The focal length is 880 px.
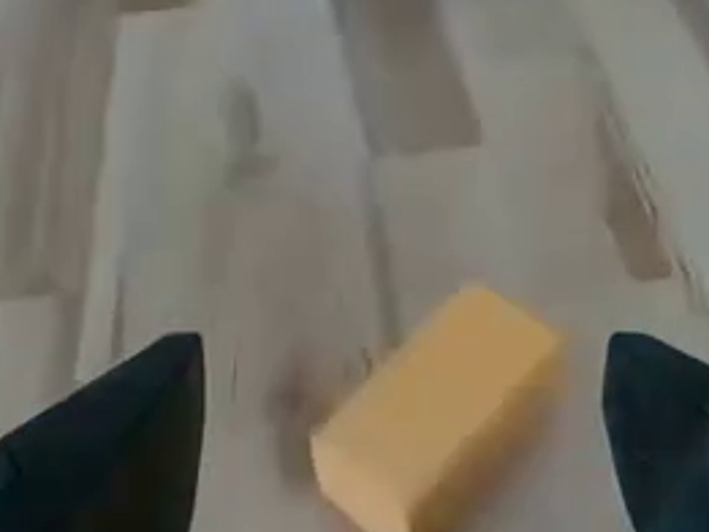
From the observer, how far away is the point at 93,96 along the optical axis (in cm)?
32.9

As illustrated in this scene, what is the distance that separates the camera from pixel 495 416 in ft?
0.68

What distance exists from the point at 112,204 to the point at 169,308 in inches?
1.99

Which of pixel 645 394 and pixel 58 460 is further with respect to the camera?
pixel 645 394

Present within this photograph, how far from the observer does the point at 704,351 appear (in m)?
0.25

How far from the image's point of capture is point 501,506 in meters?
0.22

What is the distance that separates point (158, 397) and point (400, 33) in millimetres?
280

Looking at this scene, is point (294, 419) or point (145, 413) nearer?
point (145, 413)

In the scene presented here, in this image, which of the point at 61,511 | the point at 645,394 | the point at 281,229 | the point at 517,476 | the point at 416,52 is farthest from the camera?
the point at 416,52

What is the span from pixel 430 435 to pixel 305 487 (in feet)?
0.14

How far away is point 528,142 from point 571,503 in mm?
128

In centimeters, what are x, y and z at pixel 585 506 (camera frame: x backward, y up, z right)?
(-22.1, -5.9, 5.7)

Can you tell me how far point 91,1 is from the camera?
0.37 meters

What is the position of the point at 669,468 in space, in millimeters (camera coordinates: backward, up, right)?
(-92, -21, 32)

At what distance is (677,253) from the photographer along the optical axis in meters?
0.27

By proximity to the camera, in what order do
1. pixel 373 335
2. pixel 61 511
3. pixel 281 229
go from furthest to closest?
pixel 281 229 > pixel 373 335 > pixel 61 511

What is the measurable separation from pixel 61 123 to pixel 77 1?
78 millimetres

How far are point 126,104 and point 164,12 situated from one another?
0.189 feet

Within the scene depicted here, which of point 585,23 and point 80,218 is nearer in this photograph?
point 80,218

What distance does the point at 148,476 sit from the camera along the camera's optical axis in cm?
8.1

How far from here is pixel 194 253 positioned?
27.8cm

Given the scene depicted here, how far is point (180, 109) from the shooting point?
0.32m

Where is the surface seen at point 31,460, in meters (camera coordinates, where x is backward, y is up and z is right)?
(-0.071, -0.016, -0.026)
